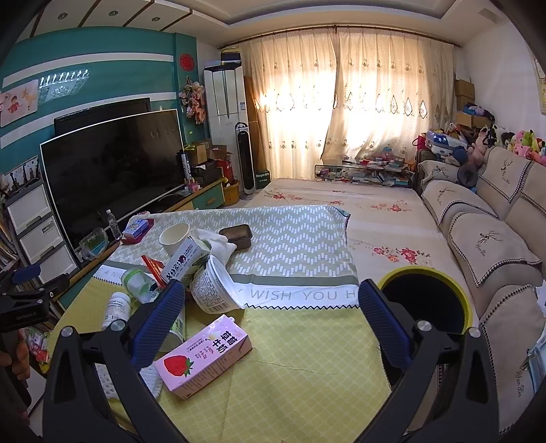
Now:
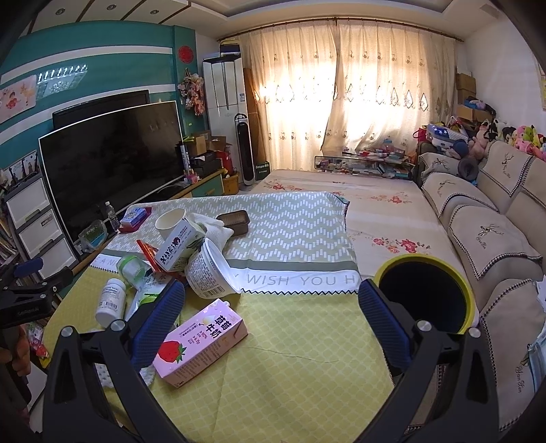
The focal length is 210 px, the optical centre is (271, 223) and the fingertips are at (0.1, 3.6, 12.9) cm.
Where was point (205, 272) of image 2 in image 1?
[211, 289]
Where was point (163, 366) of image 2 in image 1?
[172, 379]
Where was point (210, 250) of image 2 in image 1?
[214, 267]
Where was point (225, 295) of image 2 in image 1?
[229, 310]
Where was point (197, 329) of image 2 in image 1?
[203, 344]
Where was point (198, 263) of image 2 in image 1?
[204, 280]
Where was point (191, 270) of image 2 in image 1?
[197, 286]
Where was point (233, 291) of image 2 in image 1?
[238, 307]
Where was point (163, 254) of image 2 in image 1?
[169, 271]
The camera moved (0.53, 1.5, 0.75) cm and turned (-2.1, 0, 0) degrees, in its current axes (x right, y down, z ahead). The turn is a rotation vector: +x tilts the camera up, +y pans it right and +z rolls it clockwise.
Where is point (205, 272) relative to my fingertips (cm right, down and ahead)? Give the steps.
Match in image 1: (211, 289)
Lens distortion: small
Without the rotation = (211, 289) rotated by (2.1, 0, 0) degrees = (212, 281)
Shift in y = 281 − 272 = 9 px, too small to triangulate
Estimated depth ≈ 25.8 cm
Right of the camera ≈ -8.5 cm
Down from the camera ≈ 6.4 cm
Offset = (right, down, depth) − fingertips = (-8.5, 6.4, 25.8) − (0.1, 3.6, 12.9) = (-8.6, 2.8, 12.9) cm
Between the fingers? no
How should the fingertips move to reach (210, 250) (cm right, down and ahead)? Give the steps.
Match in image 1: (214, 267)
Lens distortion: small
Without the rotation = (214, 267) rotated by (2.1, 0, 0) degrees = (214, 259)
Shift in y = 259 − 250 = 9 px, too small to triangulate
Estimated depth ≈ 27.6 cm
Right of the camera ≈ -8.3 cm
Down from the camera ≈ 3.7 cm
Offset = (right, down, depth) − fingertips = (-8.3, 3.7, 27.6) − (0.1, 3.6, 12.9) = (-8.4, 0.1, 14.7) cm
Between the fingers? no
